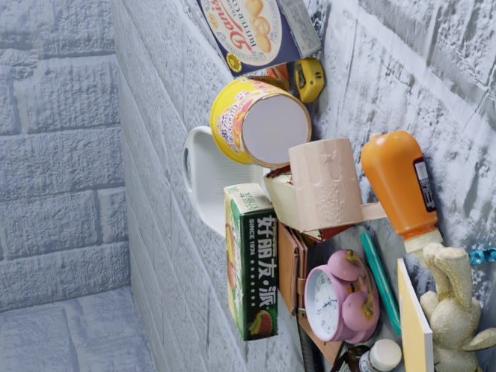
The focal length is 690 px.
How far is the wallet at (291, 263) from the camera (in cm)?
105.3
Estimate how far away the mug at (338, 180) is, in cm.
83.3
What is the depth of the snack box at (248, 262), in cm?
113.2
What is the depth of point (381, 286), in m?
0.872
